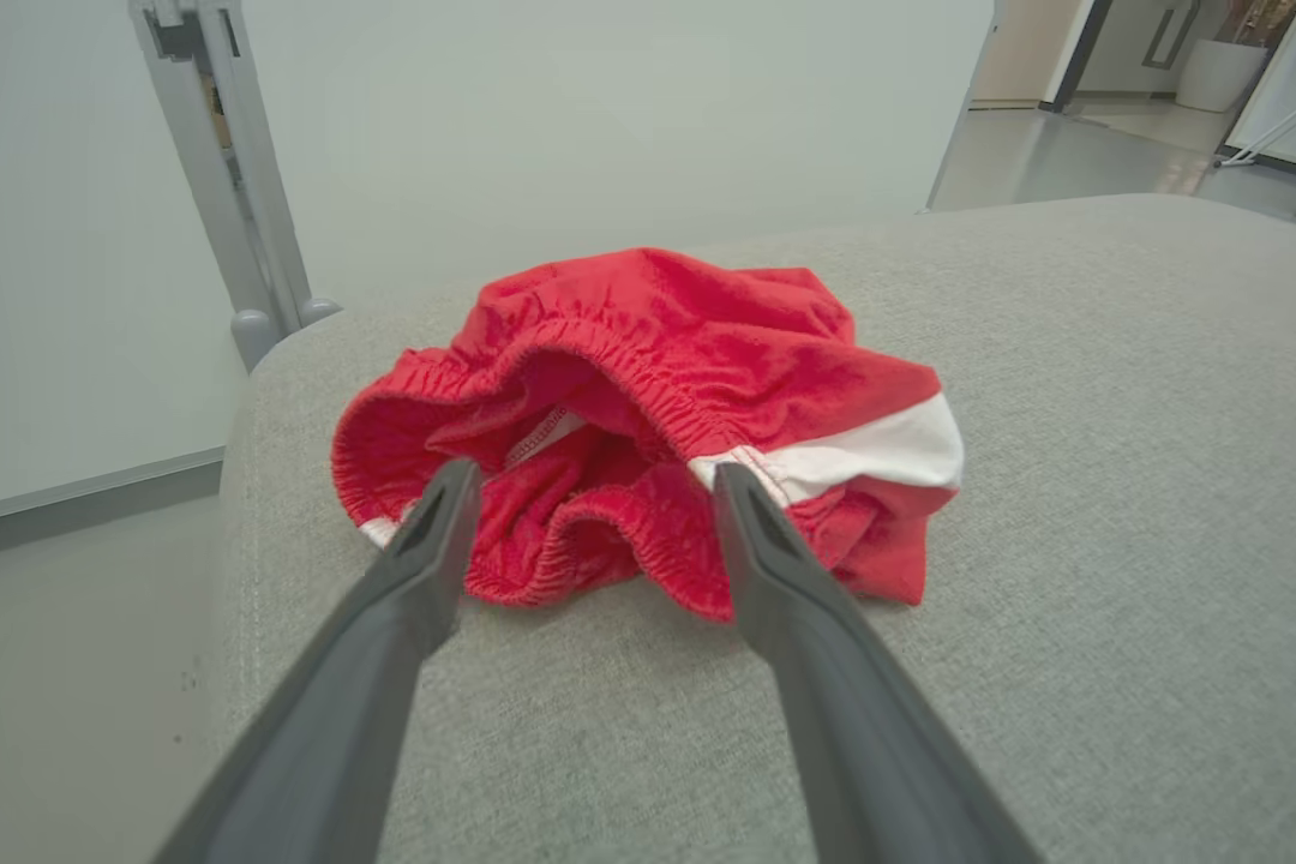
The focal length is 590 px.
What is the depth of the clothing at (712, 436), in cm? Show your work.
Actual span ≈ 19.7 cm
Edge pixels: (347, 410), (962, 454)
Span in the image = √((962 − 347)² + (454 − 410)²) = 617 px
Depth = focal length × actual span ÷ span in the image = 590 × 19.7 ÷ 617 = 18.8 cm
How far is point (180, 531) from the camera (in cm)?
67.6
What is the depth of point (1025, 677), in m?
0.18
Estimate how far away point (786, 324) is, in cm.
19.8
